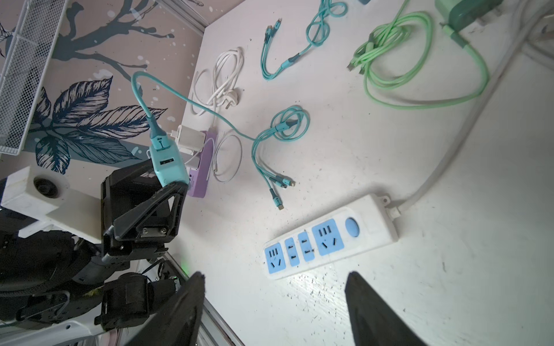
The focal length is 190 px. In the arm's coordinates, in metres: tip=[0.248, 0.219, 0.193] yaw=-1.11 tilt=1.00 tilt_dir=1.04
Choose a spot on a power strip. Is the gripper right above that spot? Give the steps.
Power strip: pixel (356, 228)
Going straight down, the gripper lands at: (374, 254)
Gap right in the picture ≈ -0.007 m
Gap up in the picture ≈ 0.027 m
Picture right, in the arm's axes = (cos(yaw), sin(yaw)) = (cos(-1.11), sin(-1.11)) = (0.445, -0.896)
Picture up, in the arm's axes = (-sin(yaw), cos(yaw)) = (0.896, 0.445)
Move = gap right · picture right + gap up · picture up = -0.007 · (0.445, -0.896) + 0.027 · (0.896, 0.445) = (0.021, 0.018) m
Target = tip + move = (0.248, 0.219) + (0.021, 0.018) = (0.269, 0.237) m
Length of the move = √(0.021² + 0.018²) = 0.028 m
Lined up (within 0.02 m)? 0.028 ≥ 0.02, so no
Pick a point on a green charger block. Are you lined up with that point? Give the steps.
Green charger block: pixel (460, 12)
Going straight down, the gripper lands at: (374, 254)
Gap right in the picture ≈ 0.123 m
Gap up in the picture ≈ 0.221 m
Picture right, in the arm's axes = (cos(yaw), sin(yaw)) = (cos(-1.11), sin(-1.11)) = (0.445, -0.896)
Picture up, in the arm's axes = (-sin(yaw), cos(yaw)) = (0.896, 0.445)
Move = gap right · picture right + gap up · picture up = 0.123 · (0.445, -0.896) + 0.221 · (0.896, 0.445) = (0.253, -0.012) m
Target = tip + move = (0.248, 0.219) + (0.253, -0.012) = (0.501, 0.207) m
Length of the move = √(0.253² + (-0.012)²) = 0.253 m
Lined up (within 0.02 m)? 0.253 ≥ 0.02, so no
